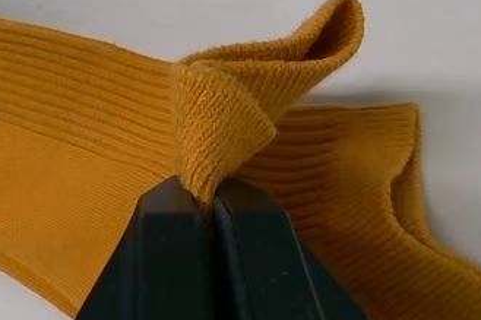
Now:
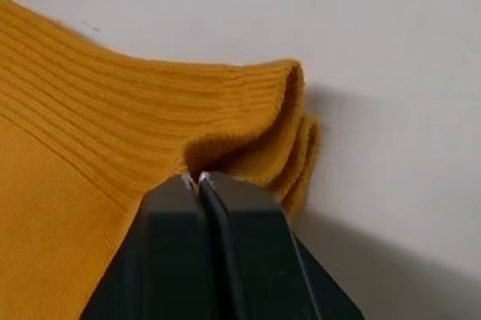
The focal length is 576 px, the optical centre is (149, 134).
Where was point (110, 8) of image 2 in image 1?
[158, 39]
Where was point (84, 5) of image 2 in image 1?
[130, 40]
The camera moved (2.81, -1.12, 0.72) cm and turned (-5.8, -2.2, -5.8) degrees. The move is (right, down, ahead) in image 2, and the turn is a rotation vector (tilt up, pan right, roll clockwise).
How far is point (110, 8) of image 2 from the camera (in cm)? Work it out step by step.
In image 1: (158, 39)
Lens distortion: small
Without the rotation = (158, 39) rotated by (5.8, 2.2, 5.8) degrees = (193, -20)
Shift in x = 193 − 110 = 83 px
Pixels from centre = 193 − 149 = 44 px
Depth = (focal length × move right − pixels from centre × move ahead) ÷ shift = (576 × 2.81 − 44 × 0.72) ÷ 83 = (1618.56 − 31.68) ÷ 83 = 1586.88 ÷ 83 = 19.1 cm
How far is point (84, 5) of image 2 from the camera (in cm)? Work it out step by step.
In image 1: (130, 40)
Lens distortion: small
Without the rotation = (130, 40) rotated by (5.8, 2.2, 5.8) degrees = (165, -21)
Shift in x = 165 − 84 = 81 px
Pixels from centre = 165 − 149 = 16 px
Depth = (focal length × move right − pixels from centre × move ahead) ÷ shift = (576 × 2.81 − 16 × 0.72) ÷ 81 = (1618.56 − 11.52) ÷ 81 = 1607.04 ÷ 81 = 19.8 cm
